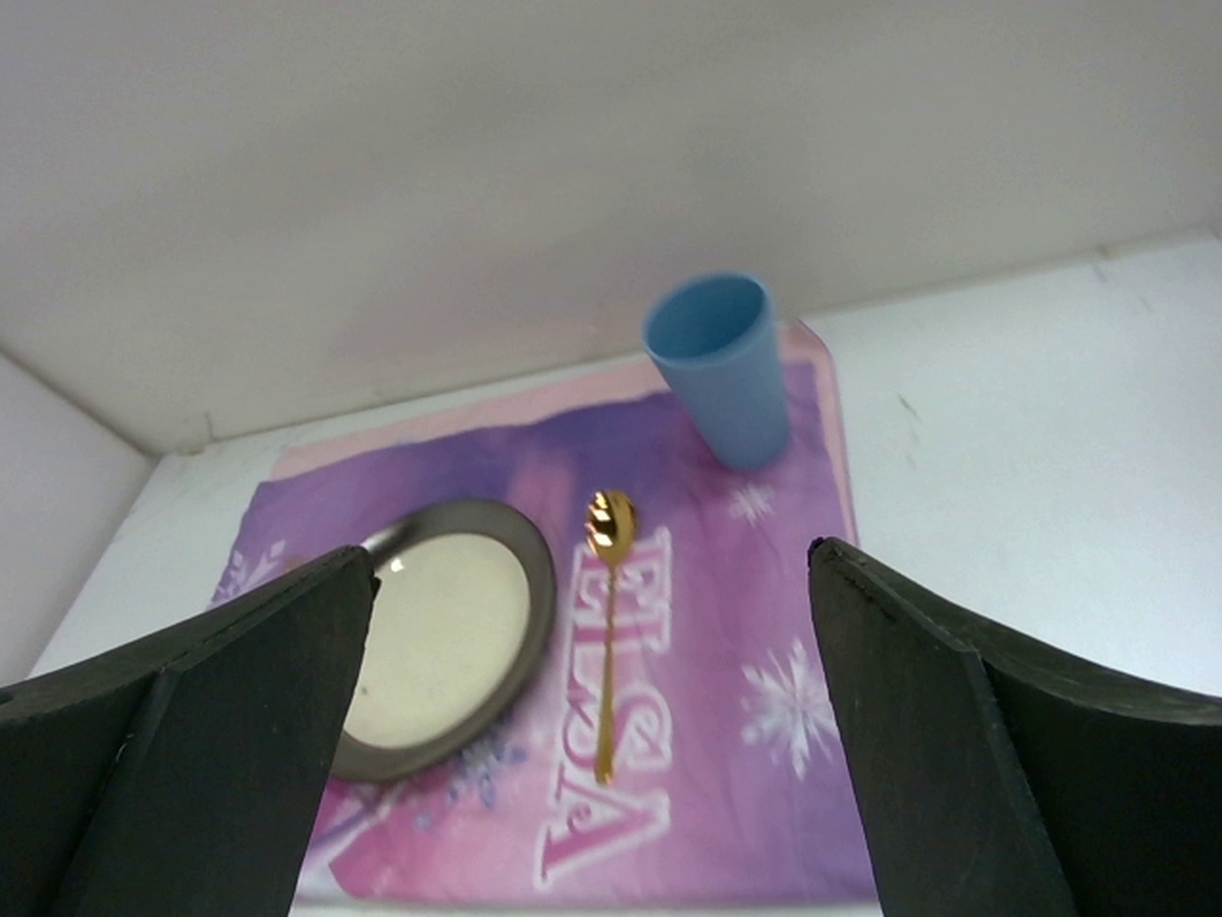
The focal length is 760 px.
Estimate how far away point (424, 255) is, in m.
0.632
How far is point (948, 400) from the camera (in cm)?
53.1
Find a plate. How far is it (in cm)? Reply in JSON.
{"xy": [379, 763], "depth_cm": 48.5}
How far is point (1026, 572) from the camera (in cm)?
43.5
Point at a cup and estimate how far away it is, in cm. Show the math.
Pixel: (711, 335)
Endpoints: (702, 278), (727, 465)
Apparent size = √((727 − 702)² + (465 − 278)²) = 189 px
True size ≈ 13.5 cm
Depth = focal length × true size ÷ apparent size = 760 × 13.5 ÷ 189 = 54.3 cm
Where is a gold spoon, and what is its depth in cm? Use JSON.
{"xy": [608, 514], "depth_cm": 55.0}
